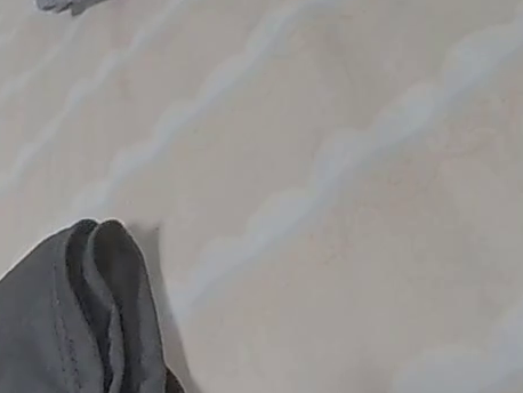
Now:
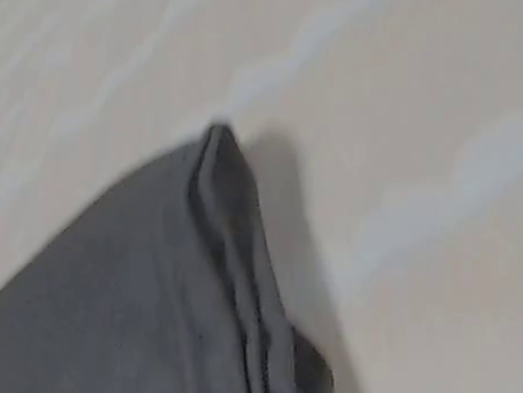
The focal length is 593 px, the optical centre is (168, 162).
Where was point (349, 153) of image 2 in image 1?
[186, 218]
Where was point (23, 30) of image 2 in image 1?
out of view
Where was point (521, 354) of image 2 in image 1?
[278, 346]
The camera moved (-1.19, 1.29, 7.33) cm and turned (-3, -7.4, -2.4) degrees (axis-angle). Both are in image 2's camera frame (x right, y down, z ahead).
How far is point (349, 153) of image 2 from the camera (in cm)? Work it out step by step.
In image 1: (186, 218)
Lens distortion: small
With the camera's turn undone = (186, 218) rotated by (3, 7.4, 2.4) degrees = (261, 190)
Shift in x = 261 - 349 = -88 px
Pixels from centre = 261 - 168 = 93 px
Depth = (focal length · move right - pixels from centre · move ahead) / shift = (593 · (-1.19) - 93 · 7.33) / (-88) = (-705.67 - 681.69) / (-88) = -1387.36 / (-88) = 15.8 cm
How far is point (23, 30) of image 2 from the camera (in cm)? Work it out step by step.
In image 1: out of view, so can't triangulate
Depth ≈ 47.0 cm
